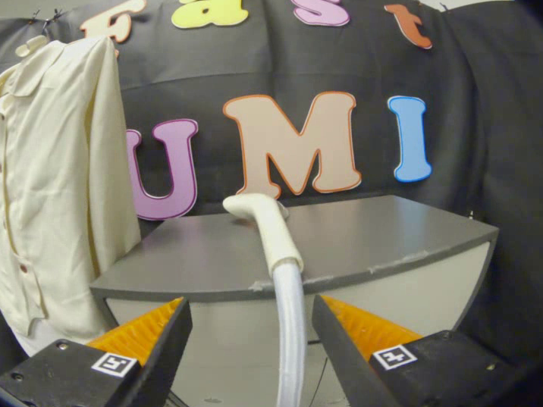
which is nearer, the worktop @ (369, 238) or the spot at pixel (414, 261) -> The closer one is the spot at pixel (414, 261).
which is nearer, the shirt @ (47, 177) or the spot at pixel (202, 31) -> The closer one is the shirt @ (47, 177).
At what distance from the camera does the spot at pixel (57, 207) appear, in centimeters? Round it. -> It's roughly 22 cm from the lens.
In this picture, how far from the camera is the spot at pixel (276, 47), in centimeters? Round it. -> Approximately 56 cm.
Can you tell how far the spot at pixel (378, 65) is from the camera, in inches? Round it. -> It's roughly 24 in from the lens.
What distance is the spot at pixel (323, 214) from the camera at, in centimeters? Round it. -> 44 cm.
